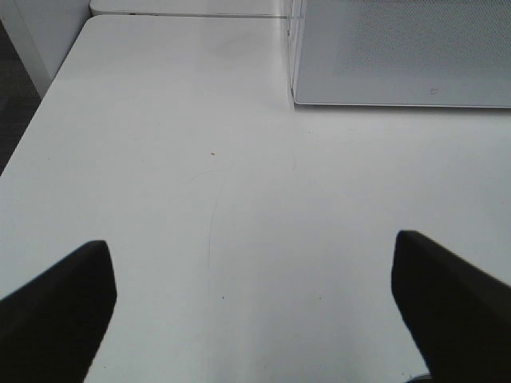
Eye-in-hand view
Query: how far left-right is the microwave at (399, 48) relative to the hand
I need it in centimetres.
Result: right by 17.4
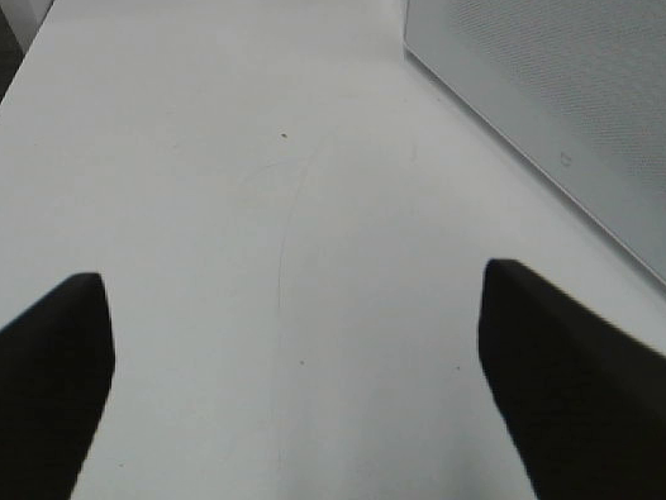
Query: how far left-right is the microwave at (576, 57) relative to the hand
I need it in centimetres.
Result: right by 17.1
